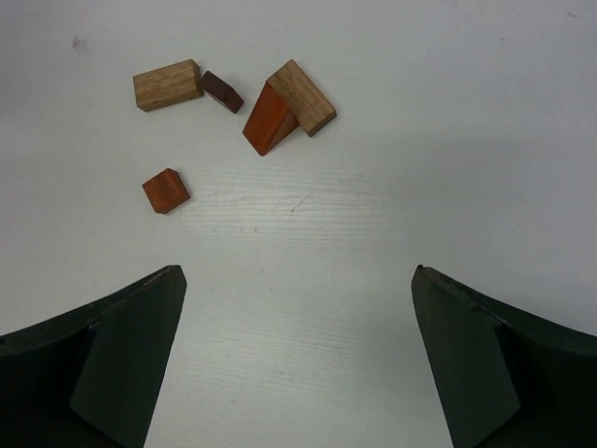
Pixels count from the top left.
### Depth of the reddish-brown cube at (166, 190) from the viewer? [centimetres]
About 32.4 centimetres.

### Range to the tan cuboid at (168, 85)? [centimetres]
32.9 centimetres from the camera.

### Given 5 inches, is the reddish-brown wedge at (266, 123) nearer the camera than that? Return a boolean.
False

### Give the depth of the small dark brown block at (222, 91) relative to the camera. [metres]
It's roughly 0.305 metres from the lens.

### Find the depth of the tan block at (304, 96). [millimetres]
Estimated at 309 millimetres.

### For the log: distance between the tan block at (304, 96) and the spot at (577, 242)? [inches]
About 9.2 inches, straight-line.

